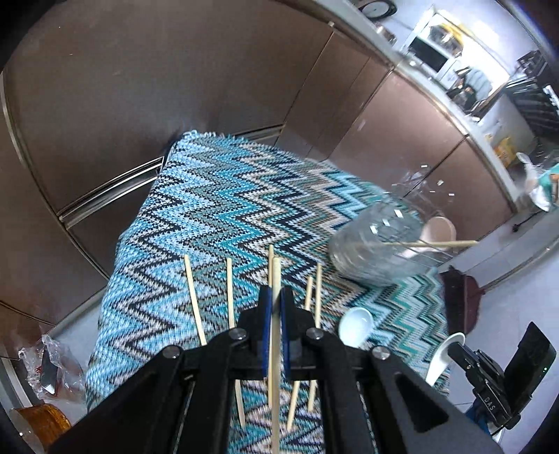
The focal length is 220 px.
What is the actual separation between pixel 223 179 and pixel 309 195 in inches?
5.52

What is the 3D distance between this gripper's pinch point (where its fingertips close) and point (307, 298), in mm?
136

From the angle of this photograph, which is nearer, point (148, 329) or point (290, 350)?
point (290, 350)

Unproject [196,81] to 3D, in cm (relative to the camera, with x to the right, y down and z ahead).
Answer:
(-12.0, -23.0, 24.5)

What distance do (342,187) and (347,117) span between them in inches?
25.83

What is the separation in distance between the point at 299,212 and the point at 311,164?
0.126 m

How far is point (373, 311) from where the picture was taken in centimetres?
28.2

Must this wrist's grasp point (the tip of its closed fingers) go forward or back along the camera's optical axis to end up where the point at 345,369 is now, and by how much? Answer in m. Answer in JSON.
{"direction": "back", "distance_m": 0.074}

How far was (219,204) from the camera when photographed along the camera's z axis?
0.278 metres

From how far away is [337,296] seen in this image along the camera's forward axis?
27.4 cm

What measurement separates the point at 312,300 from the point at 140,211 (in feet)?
0.822

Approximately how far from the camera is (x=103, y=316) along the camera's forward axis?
158 millimetres

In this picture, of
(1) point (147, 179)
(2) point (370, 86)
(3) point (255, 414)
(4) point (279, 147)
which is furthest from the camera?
(2) point (370, 86)

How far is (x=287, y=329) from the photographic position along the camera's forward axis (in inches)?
3.23

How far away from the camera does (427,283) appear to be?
366mm

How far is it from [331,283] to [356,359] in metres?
0.222

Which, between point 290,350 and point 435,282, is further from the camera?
point 435,282

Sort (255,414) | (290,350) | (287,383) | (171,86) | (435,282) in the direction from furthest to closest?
(435,282) > (171,86) > (287,383) > (255,414) > (290,350)

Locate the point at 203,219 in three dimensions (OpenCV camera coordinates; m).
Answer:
(-0.092, -0.020, 0.260)

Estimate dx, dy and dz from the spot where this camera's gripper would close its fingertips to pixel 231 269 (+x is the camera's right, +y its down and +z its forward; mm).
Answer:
(-51, 5, 107)

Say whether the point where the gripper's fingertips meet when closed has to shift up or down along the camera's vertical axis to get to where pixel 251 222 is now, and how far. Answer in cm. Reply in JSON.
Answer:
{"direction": "up", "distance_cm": 5.2}

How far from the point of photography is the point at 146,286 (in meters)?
0.193

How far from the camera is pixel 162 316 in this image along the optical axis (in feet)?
0.610

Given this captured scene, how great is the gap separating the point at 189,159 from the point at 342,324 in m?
0.318

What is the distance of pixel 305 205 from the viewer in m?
0.333

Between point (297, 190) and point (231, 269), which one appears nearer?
point (231, 269)

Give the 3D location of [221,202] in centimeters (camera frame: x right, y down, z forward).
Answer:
(-7.5, -4.5, 28.1)
